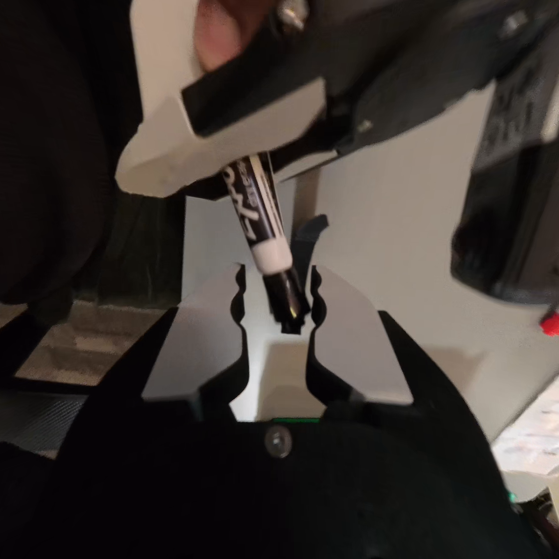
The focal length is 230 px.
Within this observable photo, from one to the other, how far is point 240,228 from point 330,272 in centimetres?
12.3

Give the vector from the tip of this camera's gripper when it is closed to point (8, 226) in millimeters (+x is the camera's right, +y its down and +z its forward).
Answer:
(-209, -34, 36)

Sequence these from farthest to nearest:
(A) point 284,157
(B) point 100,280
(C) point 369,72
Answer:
(B) point 100,280, (A) point 284,157, (C) point 369,72

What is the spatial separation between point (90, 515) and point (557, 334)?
1.454ft

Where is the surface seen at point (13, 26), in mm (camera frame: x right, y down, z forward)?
(-149, -142, 132)

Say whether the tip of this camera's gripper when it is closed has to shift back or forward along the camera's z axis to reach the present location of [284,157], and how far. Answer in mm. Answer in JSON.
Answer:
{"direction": "back", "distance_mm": 27}

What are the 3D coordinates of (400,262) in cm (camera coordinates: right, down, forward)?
(12.6, -1.8, 24.4)

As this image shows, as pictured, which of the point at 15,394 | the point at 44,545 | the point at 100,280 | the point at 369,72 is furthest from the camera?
the point at 100,280

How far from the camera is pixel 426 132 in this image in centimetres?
19.4

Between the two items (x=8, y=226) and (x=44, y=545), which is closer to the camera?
(x=44, y=545)

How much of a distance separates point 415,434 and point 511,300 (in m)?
0.06

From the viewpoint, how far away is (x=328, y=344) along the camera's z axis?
0.259ft

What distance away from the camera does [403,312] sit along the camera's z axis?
0.894 ft

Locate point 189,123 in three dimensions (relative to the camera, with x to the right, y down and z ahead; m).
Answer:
(-0.028, -0.048, 0.072)

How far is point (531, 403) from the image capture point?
367 mm

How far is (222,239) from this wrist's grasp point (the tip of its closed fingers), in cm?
9.5

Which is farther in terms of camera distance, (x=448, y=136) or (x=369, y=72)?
(x=448, y=136)

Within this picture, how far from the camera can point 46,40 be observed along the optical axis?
0.15 m

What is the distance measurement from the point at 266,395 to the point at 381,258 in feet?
0.74

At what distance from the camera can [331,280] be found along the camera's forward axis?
11.3cm

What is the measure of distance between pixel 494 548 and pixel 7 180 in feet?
0.94

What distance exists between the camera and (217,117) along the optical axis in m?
0.07

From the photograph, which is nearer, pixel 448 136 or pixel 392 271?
pixel 448 136

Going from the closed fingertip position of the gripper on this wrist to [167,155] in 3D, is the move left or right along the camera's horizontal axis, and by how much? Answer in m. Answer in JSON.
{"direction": "left", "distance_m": 0.039}

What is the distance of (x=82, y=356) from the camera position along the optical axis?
1.11 metres

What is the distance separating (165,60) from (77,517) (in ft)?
0.40

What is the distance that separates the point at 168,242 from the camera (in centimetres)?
27.7
